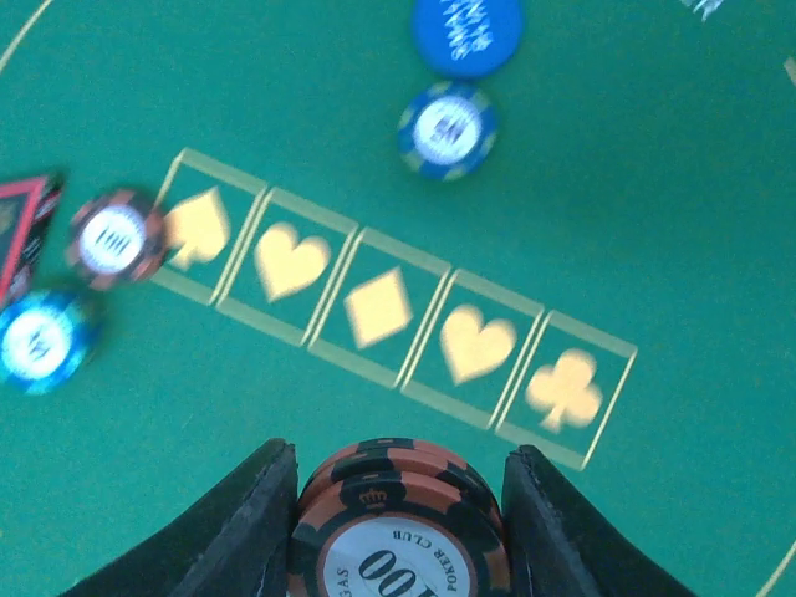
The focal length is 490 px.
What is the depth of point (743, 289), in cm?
21.2
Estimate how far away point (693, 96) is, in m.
0.21
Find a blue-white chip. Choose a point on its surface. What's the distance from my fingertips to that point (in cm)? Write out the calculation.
Where the fingertips would meet: at (404, 470), depth ≈ 9.5 cm
Blue-white chip: at (449, 124), depth ≈ 20.6 cm
Forward = object depth - fingertip depth = 20.6 - 9.5 = 11.1 cm
Right of the fingertips ≈ 2.0 cm
Down from the fingertips ≈ -10.7 cm
Straight-line distance = sqrt(forward^2 + right^2 + down^2) = sqrt(11.1^2 + 2.0^2 + (-10.7)^2) = 15.5 cm
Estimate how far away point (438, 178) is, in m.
0.22
